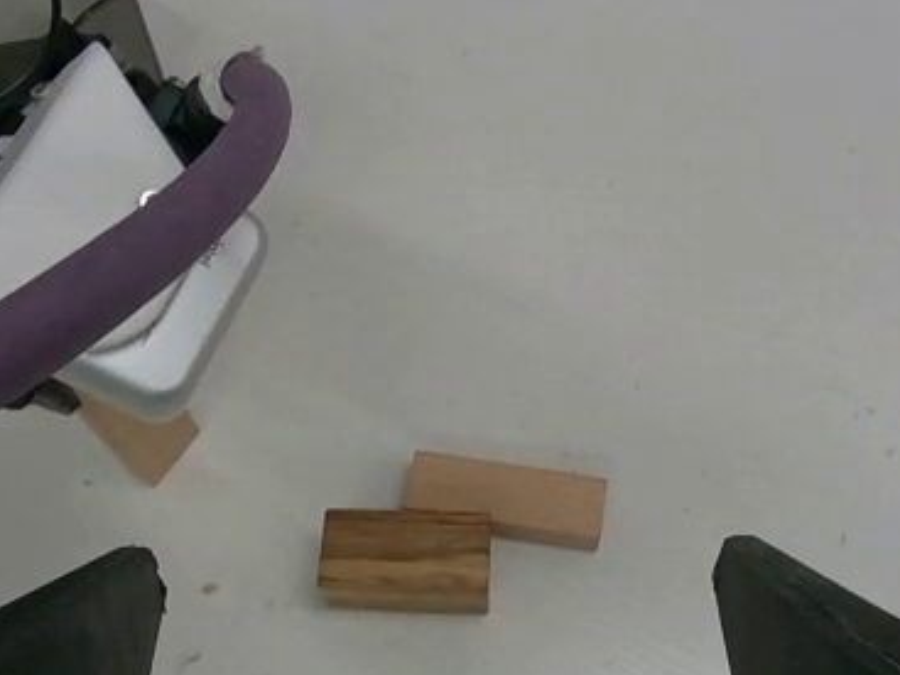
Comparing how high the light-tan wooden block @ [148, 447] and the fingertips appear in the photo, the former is higher.
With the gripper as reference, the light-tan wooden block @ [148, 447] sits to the left.
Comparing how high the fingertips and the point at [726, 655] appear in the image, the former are higher.
